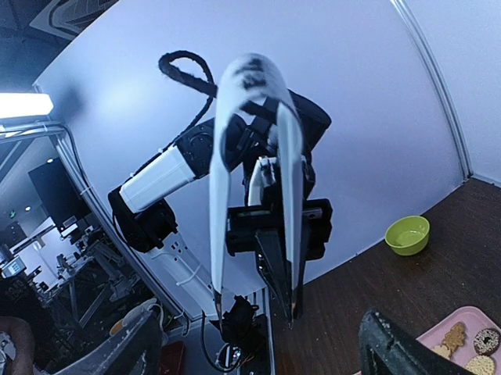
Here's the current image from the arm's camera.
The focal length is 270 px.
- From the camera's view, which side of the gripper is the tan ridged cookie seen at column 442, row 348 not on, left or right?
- left
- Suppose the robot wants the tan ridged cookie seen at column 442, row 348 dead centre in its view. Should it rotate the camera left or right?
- right
